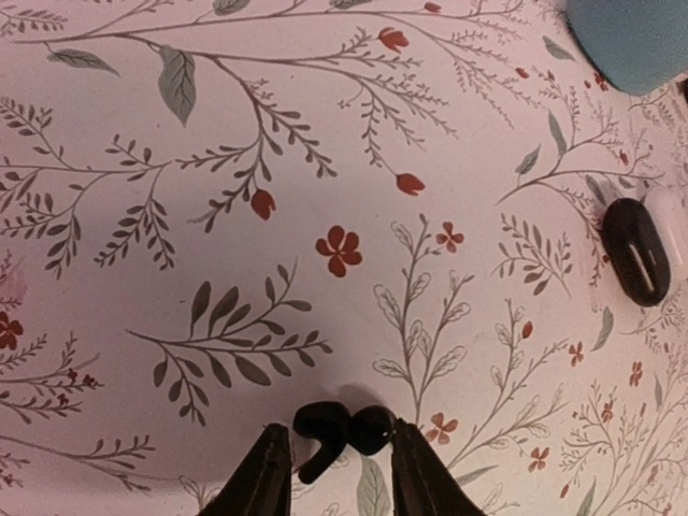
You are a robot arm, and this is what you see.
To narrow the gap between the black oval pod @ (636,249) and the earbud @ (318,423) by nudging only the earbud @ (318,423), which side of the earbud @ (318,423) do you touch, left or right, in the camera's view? Left
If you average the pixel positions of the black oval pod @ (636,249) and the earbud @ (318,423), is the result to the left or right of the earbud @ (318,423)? Right
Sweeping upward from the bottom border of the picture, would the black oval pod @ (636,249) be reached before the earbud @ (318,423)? No
